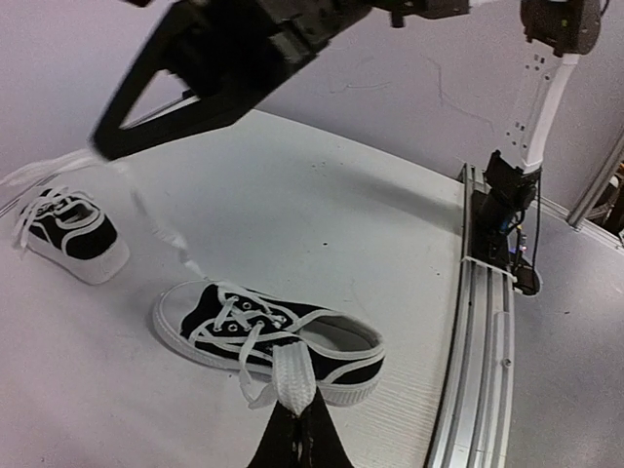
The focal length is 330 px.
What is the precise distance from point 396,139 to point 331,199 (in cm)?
26.8

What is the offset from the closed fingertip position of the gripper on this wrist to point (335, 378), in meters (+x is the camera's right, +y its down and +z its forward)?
(0.028, 0.081, 0.178)

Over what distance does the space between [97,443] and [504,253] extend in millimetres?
615

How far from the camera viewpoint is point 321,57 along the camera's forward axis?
65.8cm

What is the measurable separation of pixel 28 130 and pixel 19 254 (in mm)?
253

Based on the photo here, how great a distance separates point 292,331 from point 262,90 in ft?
0.703

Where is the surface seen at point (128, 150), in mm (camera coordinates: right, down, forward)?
(-78, -34, 131)

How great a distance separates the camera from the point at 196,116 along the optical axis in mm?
140

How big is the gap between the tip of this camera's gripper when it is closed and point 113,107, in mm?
139

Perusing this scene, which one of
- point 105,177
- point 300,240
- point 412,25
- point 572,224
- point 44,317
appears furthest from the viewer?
point 572,224

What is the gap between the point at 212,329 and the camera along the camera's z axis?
297 mm

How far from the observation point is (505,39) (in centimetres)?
48.6

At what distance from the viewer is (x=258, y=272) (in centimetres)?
41.7

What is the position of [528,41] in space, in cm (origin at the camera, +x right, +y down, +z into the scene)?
(28.8, -23.9, 31.0)

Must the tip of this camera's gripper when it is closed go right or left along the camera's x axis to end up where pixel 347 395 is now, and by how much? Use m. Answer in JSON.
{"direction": "right", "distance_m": 0.041}

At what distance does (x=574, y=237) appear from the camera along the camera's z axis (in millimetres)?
574

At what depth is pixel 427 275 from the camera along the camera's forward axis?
453 mm

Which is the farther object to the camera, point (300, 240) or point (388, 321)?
point (300, 240)

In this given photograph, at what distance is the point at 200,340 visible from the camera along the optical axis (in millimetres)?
290

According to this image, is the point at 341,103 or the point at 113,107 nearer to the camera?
the point at 113,107

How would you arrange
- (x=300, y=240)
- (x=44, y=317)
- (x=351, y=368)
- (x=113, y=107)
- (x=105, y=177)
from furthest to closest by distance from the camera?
(x=105, y=177), (x=300, y=240), (x=44, y=317), (x=351, y=368), (x=113, y=107)

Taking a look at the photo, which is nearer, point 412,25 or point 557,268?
point 557,268

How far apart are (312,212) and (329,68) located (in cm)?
36.0

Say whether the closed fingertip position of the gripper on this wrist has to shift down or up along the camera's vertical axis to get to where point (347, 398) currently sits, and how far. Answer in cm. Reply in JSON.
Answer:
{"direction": "down", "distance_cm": 11.3}

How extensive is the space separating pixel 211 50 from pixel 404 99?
0.598 meters

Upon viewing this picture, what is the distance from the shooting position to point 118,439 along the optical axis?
0.238 metres

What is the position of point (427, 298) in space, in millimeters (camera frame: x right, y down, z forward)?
(168, 96, 422)
